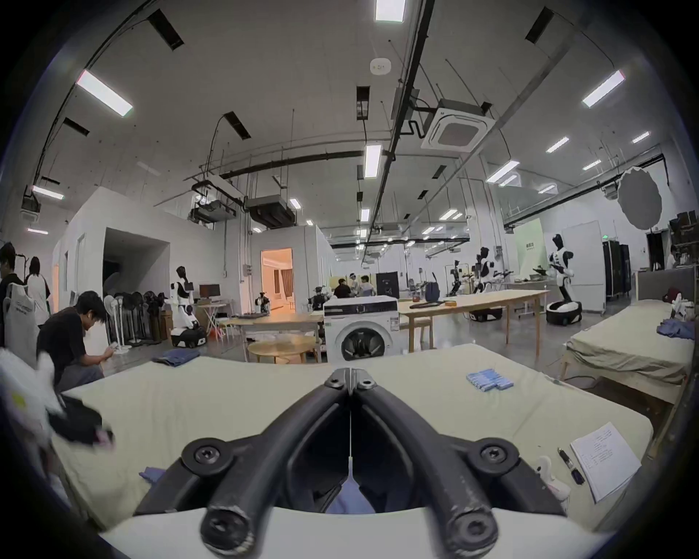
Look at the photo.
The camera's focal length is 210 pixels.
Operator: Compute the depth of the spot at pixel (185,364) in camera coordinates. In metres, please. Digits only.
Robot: 0.90
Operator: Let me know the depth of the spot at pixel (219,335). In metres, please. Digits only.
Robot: 3.95
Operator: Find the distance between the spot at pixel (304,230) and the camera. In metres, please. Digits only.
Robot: 6.68
